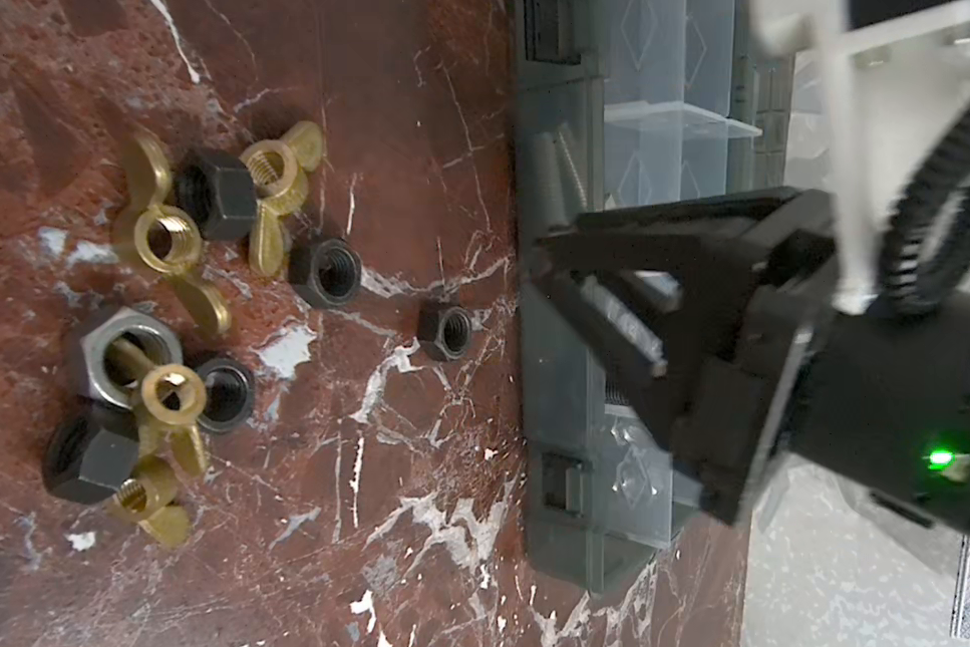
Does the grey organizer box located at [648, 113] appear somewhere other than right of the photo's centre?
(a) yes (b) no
(b) no
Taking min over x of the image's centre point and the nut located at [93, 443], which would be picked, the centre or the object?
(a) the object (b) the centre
(a) the object
